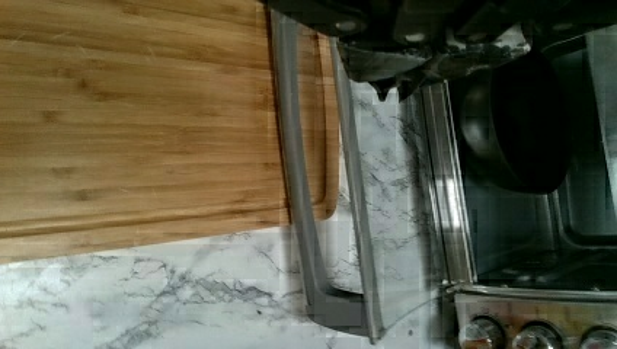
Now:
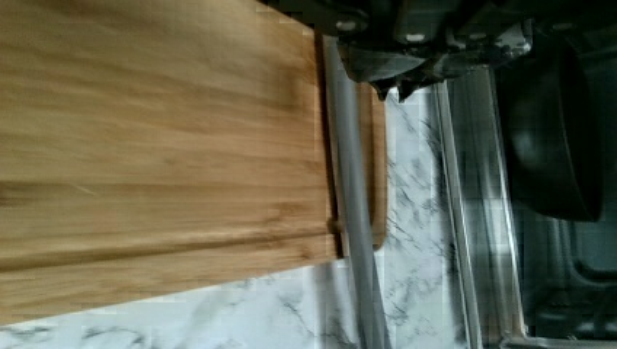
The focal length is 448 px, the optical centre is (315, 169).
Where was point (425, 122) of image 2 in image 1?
[398, 118]
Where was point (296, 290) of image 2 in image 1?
[266, 243]
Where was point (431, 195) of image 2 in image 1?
[402, 175]
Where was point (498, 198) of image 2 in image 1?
[452, 178]
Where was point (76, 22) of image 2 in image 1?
[115, 107]
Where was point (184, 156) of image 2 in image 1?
[178, 168]
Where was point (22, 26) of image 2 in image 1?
[89, 115]
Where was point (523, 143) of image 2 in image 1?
[472, 131]
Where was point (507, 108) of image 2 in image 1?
[460, 102]
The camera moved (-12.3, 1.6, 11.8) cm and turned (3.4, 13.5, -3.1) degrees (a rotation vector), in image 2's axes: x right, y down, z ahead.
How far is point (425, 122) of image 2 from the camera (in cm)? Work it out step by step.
Match in image 1: (398, 118)
Lens distortion: small
With the camera's turn undone = (398, 118) rotated by (-3.4, -13.5, 3.1) degrees = (293, 147)
Disparity in x = 293 - 425 = -132 px
Pixels from centre = 293 - 315 = -22 px
Depth = (focal length * move right - pixels from centre * move ahead) / disparity = (448 * (-12.3) - (-22) * 11.8) / (-132) = (-5510.4 - (-259.6)) / (-132) = -5250.8 / (-132) = 39.8 cm
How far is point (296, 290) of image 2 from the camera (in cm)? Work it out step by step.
Match in image 1: (266, 243)
Lens distortion: small
With the camera's turn undone = (266, 243) rotated by (-3.4, -13.5, 3.1) degrees = (148, 270)
Disparity in x = 148 - 296 = -148 px
Pixels from centre = 148 - 315 = -167 px
Depth = (focal length * move right - pixels from centre * move ahead) / disparity = (448 * (-12.3) - (-167) * 11.8) / (-148) = (-5510.4 - (-1970.6)) / (-148) = -3539.8 / (-148) = 23.9 cm
